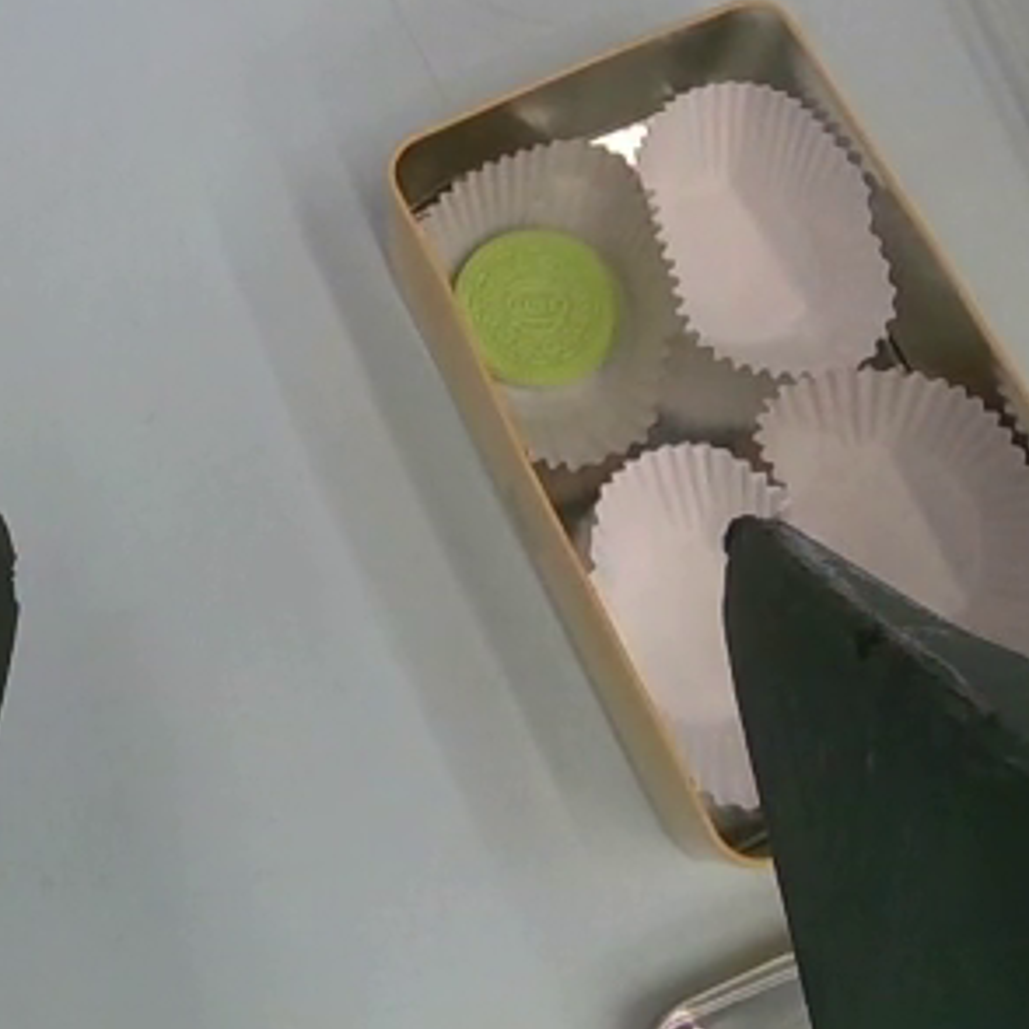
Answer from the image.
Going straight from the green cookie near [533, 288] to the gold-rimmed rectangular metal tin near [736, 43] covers 8 cm.
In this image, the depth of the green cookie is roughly 37 cm.
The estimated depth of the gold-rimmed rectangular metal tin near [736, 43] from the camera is 36 cm.
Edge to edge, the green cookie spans 4 cm.
